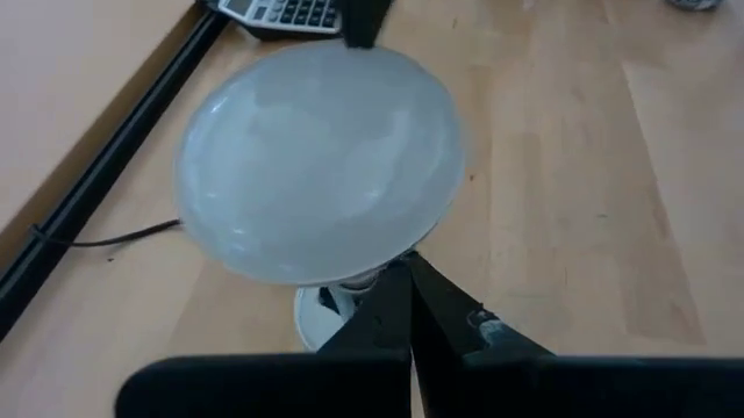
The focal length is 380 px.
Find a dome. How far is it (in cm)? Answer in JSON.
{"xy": [320, 163], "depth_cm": 11.3}
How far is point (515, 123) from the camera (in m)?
0.349
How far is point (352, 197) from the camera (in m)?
0.109
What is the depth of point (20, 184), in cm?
35.3
